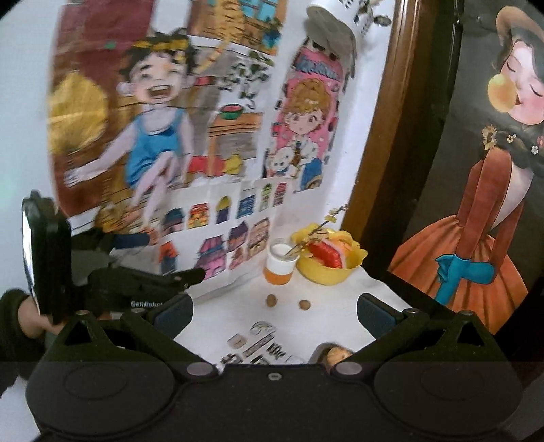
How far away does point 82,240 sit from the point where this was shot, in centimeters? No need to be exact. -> 22
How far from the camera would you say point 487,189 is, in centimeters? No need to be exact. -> 63
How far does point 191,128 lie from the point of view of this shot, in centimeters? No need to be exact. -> 36
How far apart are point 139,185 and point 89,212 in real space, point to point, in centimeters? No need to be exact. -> 9
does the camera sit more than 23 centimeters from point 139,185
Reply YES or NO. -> YES.
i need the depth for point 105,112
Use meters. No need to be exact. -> 0.25
